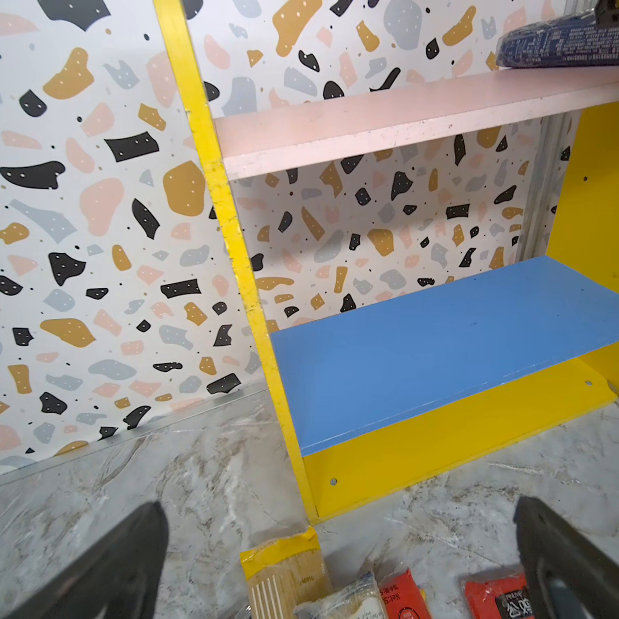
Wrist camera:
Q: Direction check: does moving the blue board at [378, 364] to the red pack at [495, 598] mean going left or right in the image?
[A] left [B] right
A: B
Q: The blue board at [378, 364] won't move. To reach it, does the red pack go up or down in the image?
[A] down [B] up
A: B
